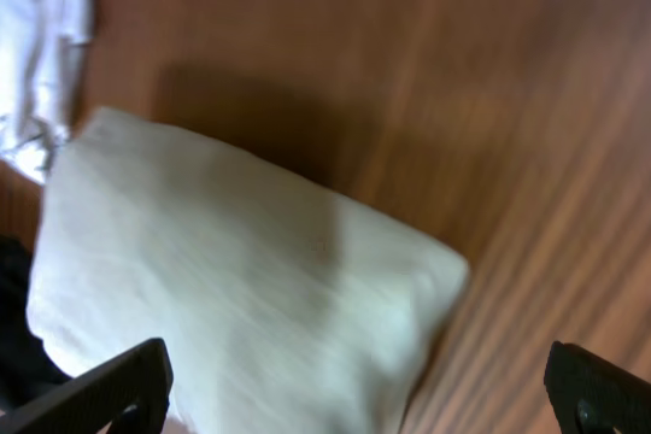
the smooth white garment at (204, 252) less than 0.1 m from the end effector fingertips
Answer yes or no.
yes
